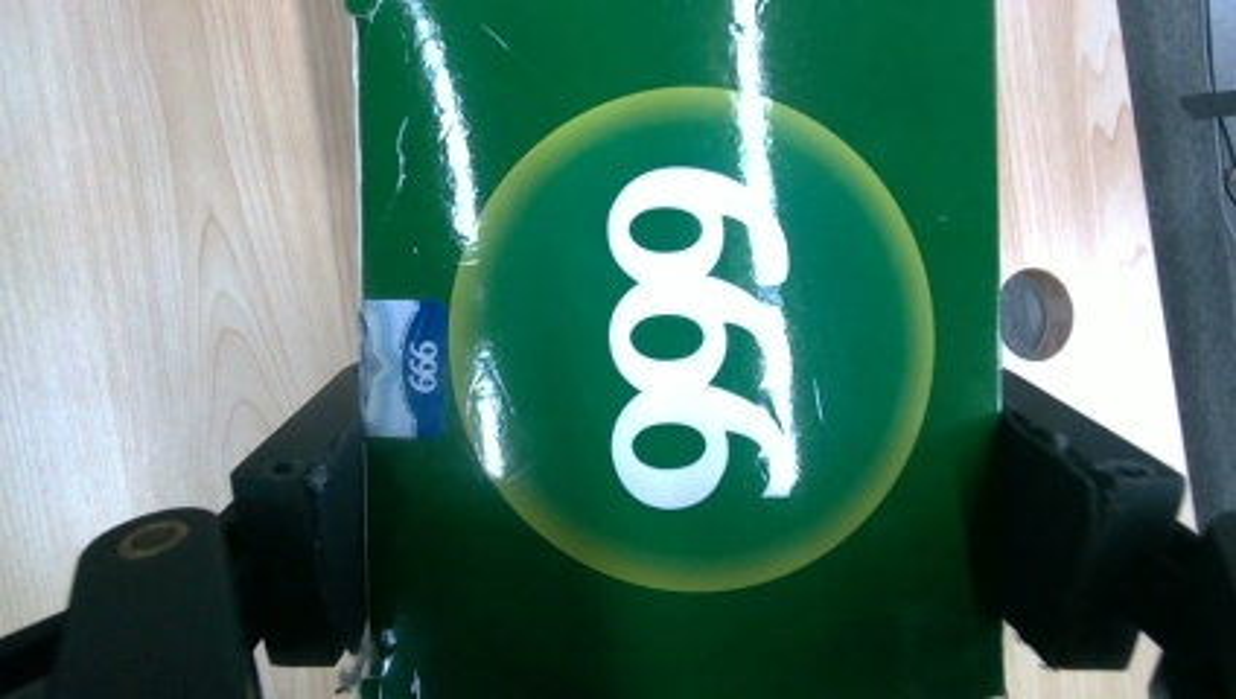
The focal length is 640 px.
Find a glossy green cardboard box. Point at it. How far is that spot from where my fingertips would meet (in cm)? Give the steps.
Where the fingertips would meet: at (666, 386), depth ≈ 11.2 cm
Glossy green cardboard box: at (680, 179), depth ≈ 7.4 cm
Forward = object depth − fingertip depth = 7.4 − 11.2 = -3.8 cm
Right of the fingertips ≈ -0.1 cm
Down from the fingertips ≈ -2.6 cm
Straight-line distance = √(forward² + right² + down²) = √((-3.8)² + (-0.1)² + (-2.6)²) = 4.6 cm
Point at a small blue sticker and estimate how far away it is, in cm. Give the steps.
Position in the image: (406, 356)
Opposite edges: (405, 301), (405, 438)
Apparent size = 438 − 301 = 137 px
Real size ≈ 1.6 cm
Depth = focal length × real size / apparent size = 640 × 1.6 / 137 = 7.5 cm
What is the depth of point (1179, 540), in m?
0.064
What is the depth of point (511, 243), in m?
0.074
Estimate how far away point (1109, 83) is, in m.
0.347
